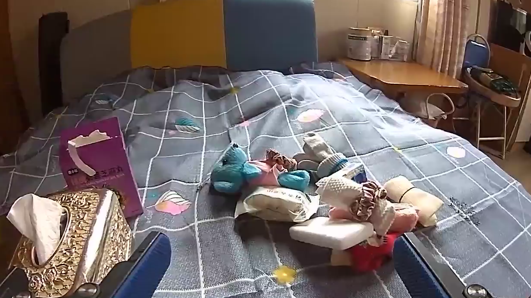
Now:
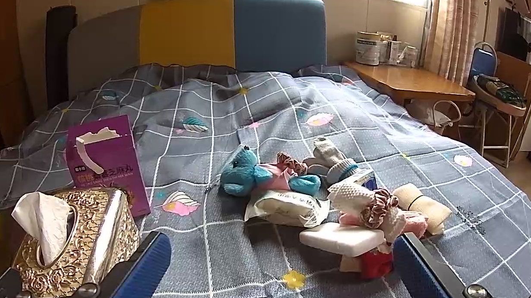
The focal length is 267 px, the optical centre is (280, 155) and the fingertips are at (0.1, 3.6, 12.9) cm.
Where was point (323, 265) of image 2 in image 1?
[314, 259]
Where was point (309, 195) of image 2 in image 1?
[299, 190]
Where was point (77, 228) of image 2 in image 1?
[70, 228]
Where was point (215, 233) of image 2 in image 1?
[206, 230]
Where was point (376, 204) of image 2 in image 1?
[363, 197]
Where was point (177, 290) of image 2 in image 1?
[169, 287]
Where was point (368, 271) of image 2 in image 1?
[359, 264]
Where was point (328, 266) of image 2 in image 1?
[319, 261]
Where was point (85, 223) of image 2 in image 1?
[77, 223]
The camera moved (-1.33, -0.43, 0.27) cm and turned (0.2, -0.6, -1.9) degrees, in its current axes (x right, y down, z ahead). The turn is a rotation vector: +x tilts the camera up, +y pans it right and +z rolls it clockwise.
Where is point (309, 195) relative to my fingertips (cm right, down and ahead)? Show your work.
Same point in image 1: (299, 190)
Lens distortion: small
With the camera's turn undone = (299, 190) rotated by (-0.2, 0.6, 1.9) degrees = (301, 192)
Disparity in x = 301 - 309 = -8 px, too small to triangulate
Depth by eye ~ 39.2 cm
Right of the camera = (x - centre x) * depth / focal length = (309 - 280) * 39.2 / 267 = 4.3 cm
Down from the camera = (y - centre y) * depth / focal length = (195 - 155) * 39.2 / 267 = 5.9 cm
Offset = (right, down, depth) - fingertips = (4.3, 5.9, 39.2) - (0.1, 3.6, 12.9) = (4.2, 2.3, 26.3) cm
Between the fingers? no
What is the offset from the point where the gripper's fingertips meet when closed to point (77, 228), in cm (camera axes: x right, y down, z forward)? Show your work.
Same point in image 1: (70, 228)
Lens distortion: too large to triangulate
Depth by eye ~ 19.7 cm
Right of the camera ~ -19.8 cm
Down from the camera ~ 7.1 cm
Offset = (right, down, depth) - fingertips = (-19.8, 7.1, 19.7) - (0.1, 3.6, 12.9) = (-19.9, 3.5, 6.8) cm
Between the fingers? no
